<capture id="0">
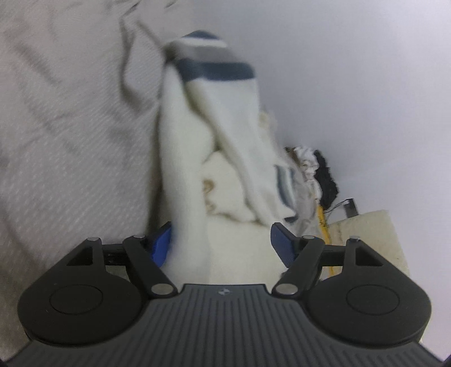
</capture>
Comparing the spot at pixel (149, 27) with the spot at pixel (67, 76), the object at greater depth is the spot at pixel (149, 27).
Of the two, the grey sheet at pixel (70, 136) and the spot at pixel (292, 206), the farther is the spot at pixel (292, 206).
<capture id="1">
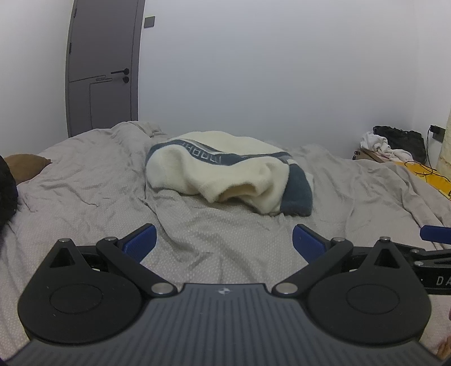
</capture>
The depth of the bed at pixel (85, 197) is 48.9 cm.
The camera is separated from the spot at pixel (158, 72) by 147.1 cm.
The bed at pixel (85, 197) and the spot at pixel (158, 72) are 134.0 cm apart.
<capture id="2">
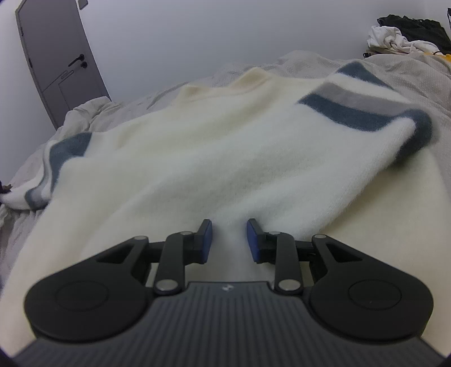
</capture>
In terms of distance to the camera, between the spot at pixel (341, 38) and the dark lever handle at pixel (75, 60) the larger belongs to the dark lever handle at pixel (75, 60).
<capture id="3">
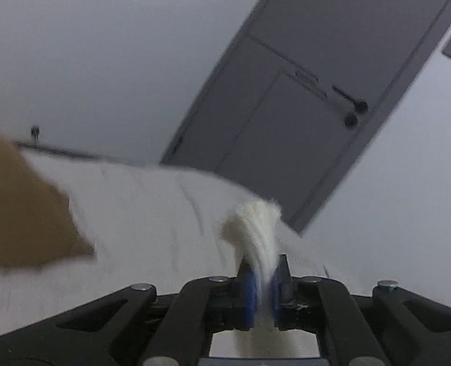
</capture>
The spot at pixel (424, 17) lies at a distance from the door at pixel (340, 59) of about 44.6 cm.
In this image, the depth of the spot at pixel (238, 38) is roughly 204.5 cm.
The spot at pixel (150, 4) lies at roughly 166.7 cm from the camera.
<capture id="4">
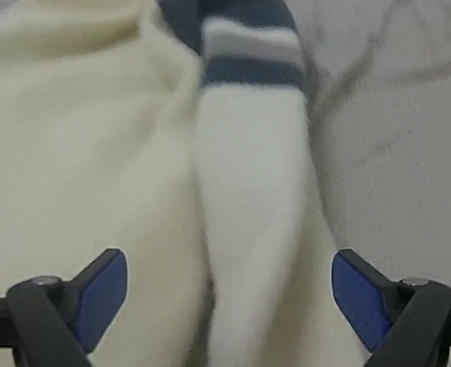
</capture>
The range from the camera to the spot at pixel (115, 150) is 35.6 cm.
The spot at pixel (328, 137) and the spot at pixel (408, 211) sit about 8.9 cm from each other.
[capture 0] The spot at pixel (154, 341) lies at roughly 3.8 cm from the camera.
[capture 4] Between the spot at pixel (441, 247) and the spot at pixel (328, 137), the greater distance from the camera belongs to the spot at pixel (328, 137).
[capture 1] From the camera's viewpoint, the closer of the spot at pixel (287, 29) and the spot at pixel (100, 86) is the spot at pixel (287, 29).
